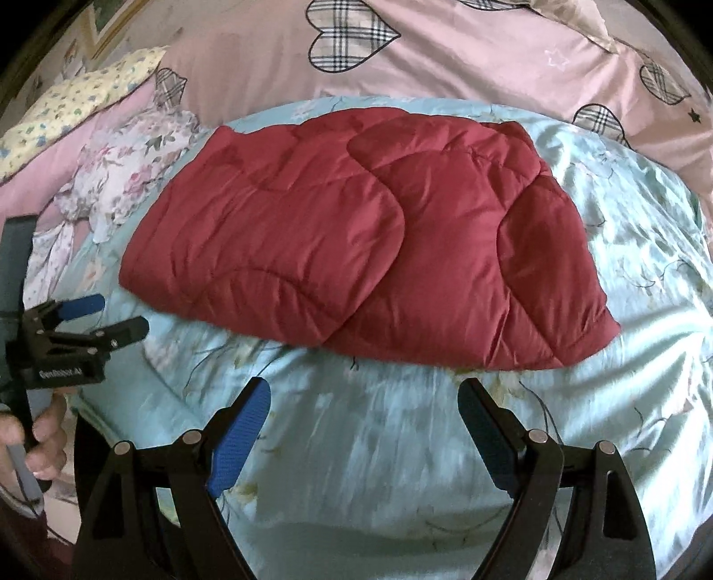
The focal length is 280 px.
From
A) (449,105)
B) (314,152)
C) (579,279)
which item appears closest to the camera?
(579,279)

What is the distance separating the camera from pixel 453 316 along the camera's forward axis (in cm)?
14.2

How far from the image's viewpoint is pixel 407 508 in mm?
132

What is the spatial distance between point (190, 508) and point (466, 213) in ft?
0.636

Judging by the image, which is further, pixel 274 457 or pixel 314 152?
pixel 314 152

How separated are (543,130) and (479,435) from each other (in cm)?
54.9

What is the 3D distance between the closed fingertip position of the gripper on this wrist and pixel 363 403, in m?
0.063

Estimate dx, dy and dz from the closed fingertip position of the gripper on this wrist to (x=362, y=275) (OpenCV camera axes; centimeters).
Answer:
(-0.1, -5.4, 2.8)

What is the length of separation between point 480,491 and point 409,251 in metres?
0.152

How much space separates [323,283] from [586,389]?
0.198 m

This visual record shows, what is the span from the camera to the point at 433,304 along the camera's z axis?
0.144 m

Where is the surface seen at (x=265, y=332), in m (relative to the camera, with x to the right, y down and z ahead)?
(-0.072, 0.020, 0.198)

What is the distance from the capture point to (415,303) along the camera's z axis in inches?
5.79

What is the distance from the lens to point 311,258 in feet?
0.542

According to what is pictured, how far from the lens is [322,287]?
162 mm

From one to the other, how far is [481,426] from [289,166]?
239 mm

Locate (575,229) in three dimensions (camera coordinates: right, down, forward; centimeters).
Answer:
(15.2, -5.4, 14.7)

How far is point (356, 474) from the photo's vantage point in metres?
0.155

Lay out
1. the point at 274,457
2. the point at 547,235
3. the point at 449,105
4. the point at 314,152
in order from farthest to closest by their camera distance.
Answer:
1. the point at 449,105
2. the point at 314,152
3. the point at 274,457
4. the point at 547,235

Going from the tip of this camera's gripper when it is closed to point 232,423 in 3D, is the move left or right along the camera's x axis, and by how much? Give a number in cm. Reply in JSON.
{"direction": "left", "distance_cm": 4.2}

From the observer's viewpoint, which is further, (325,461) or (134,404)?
(134,404)

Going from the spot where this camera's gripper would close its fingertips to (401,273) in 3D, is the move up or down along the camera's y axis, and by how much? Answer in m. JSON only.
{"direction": "up", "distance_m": 0.054}

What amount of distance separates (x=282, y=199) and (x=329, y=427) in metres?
0.173

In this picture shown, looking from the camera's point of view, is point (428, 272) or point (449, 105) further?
point (449, 105)

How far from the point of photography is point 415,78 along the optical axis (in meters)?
0.414

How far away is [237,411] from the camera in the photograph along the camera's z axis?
0.081 m

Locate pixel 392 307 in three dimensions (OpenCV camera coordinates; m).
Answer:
(0.017, 0.001, 0.151)
